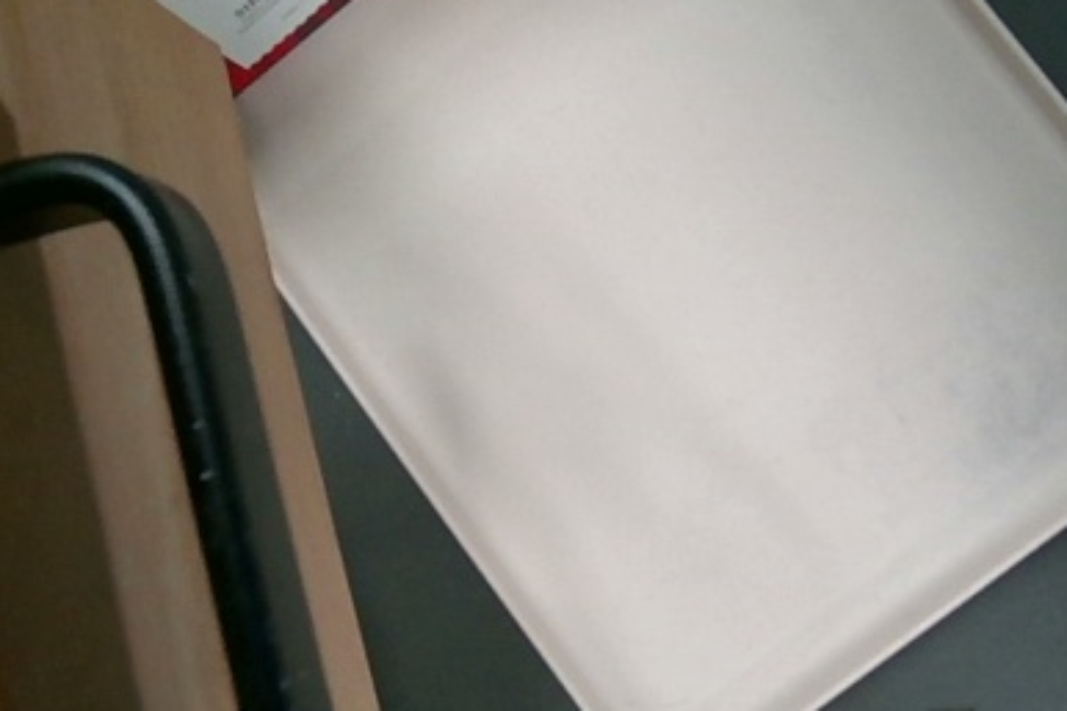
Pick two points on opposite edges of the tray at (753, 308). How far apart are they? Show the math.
True size ≈ 27.0 cm
Opposite edges: (412, 472), (988, 11)
Size in the image = √((988 - 412)² + (472 - 11)²) = 738 px
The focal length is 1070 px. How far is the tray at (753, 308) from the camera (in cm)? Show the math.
Distance from the camera = focal length · true size / size in the image = 1070 · 27.0 / 738 = 39.1 cm
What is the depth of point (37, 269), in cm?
16.5
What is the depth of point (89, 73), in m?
0.206
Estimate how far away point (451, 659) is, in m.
0.400
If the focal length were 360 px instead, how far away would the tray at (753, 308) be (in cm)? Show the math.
Distance from the camera = focal length · true size / size in the image = 360 · 27.0 / 738 = 13.2 cm
